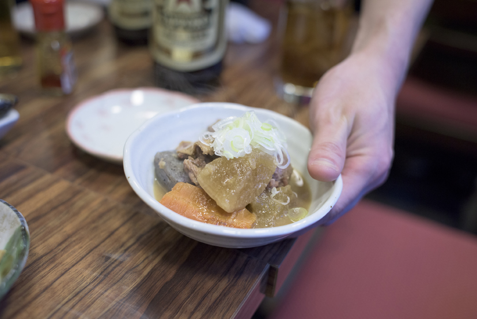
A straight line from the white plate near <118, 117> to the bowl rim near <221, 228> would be 0.231 m long.
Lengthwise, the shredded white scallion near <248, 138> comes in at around 0.054 m.
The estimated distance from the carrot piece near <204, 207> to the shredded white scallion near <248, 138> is 0.053 m.
